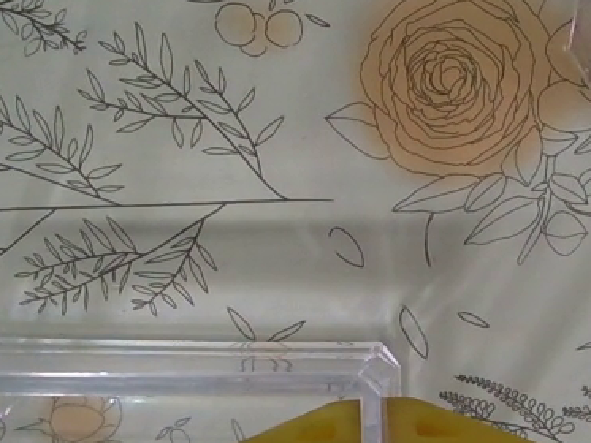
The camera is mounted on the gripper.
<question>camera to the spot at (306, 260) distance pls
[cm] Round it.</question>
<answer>The depth is 14 cm.</answer>
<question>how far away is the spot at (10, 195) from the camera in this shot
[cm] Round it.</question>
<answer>I'd estimate 15 cm.</answer>
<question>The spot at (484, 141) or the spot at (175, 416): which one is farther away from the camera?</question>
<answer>The spot at (175, 416) is deeper.</answer>
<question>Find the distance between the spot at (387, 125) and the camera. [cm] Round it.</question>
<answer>The spot at (387, 125) sits about 13 cm away.</answer>
